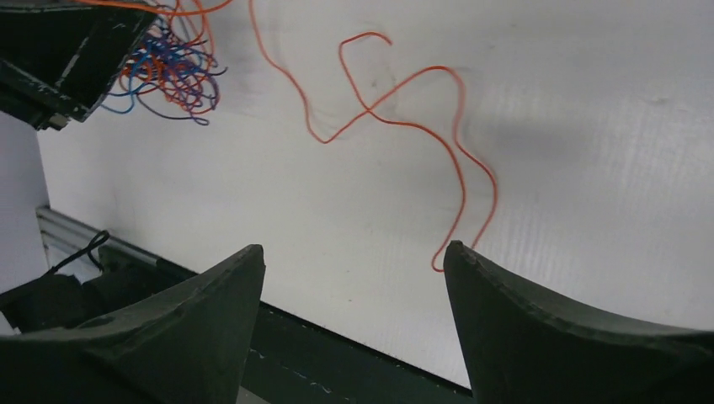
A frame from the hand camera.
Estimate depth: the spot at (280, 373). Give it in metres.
The spot at (280, 373) sits about 0.403 m away.

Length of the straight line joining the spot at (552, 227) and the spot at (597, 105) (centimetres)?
roughly 7.9 cm

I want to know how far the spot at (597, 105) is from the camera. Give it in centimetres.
About 21.2 cm.

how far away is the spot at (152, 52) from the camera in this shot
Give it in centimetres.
Its depth is about 29.1 cm.

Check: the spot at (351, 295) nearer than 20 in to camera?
yes

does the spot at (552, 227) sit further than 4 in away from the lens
yes

